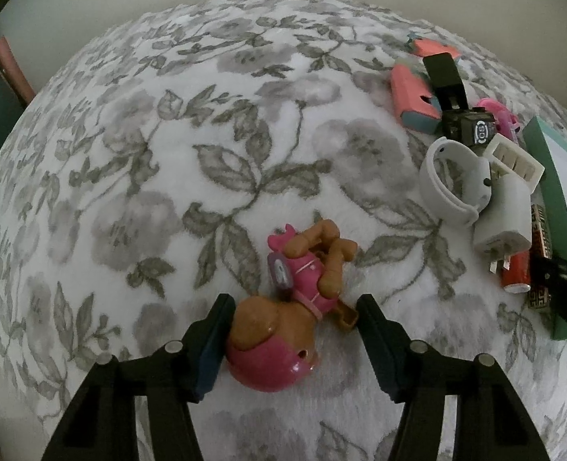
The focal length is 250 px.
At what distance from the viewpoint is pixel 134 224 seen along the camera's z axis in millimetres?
142

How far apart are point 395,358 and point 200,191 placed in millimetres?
137

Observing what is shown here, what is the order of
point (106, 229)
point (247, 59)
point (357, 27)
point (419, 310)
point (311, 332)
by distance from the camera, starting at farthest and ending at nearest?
point (357, 27)
point (247, 59)
point (106, 229)
point (419, 310)
point (311, 332)

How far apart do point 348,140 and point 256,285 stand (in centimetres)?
11.2

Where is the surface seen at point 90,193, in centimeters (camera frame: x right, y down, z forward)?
(-15.7, -3.1, 15.5)

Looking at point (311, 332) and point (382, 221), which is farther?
point (382, 221)

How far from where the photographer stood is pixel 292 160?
15.3cm

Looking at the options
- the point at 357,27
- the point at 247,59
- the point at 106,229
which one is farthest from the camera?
the point at 357,27

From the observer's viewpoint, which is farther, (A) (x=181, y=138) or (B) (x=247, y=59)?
(B) (x=247, y=59)

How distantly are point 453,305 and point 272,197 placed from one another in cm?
12.7

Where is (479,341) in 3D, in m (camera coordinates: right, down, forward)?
(0.121, 0.069, 0.106)

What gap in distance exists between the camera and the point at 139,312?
0.401 ft

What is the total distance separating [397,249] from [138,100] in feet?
0.856

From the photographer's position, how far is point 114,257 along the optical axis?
0.135 metres

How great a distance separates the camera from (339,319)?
113 mm

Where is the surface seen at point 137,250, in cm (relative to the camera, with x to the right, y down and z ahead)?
(-9.2, 1.2, 13.6)

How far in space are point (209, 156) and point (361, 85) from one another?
0.464 feet

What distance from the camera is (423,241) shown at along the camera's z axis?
131mm

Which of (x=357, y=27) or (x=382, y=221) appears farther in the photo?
(x=357, y=27)

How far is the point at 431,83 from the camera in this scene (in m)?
0.154

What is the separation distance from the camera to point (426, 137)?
0.160 meters

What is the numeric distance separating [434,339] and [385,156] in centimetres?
12.1

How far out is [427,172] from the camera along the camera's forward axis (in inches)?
5.15
